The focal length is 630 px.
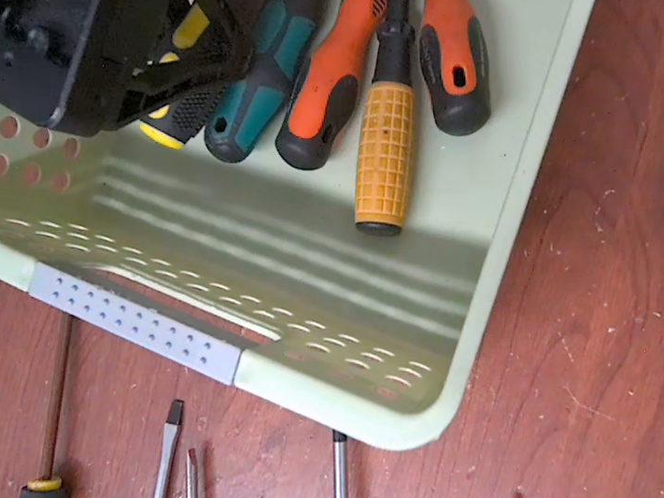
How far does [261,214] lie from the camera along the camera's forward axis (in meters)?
0.283

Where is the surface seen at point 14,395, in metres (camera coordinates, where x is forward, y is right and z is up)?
(0.326, -0.150, -0.066)

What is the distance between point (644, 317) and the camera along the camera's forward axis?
22.4 centimetres

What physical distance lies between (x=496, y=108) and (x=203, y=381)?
0.169 m

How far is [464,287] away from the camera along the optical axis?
24.7 cm

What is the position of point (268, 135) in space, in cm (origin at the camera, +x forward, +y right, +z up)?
(28.4, -2.6, 4.7)

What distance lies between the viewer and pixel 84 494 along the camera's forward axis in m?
0.308

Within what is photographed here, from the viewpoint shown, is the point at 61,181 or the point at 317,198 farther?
the point at 61,181

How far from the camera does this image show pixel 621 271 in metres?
0.228

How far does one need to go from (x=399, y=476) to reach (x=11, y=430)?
0.194 m

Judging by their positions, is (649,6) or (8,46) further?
(649,6)

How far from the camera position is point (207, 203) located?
293 millimetres

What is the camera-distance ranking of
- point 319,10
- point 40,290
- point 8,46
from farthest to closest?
point 319,10
point 40,290
point 8,46

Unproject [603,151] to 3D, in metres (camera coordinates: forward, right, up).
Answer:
(0.234, 0.107, 0.035)

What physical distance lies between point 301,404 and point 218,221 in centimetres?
12.8

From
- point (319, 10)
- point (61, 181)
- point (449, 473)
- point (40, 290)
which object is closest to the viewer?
point (40, 290)

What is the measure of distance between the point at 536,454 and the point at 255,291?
0.428ft

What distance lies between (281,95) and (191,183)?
6.3cm

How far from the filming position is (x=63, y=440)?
0.314m

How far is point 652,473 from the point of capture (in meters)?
0.219

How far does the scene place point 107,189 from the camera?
0.314 meters

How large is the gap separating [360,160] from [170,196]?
0.099m

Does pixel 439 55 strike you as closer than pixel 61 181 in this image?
Yes
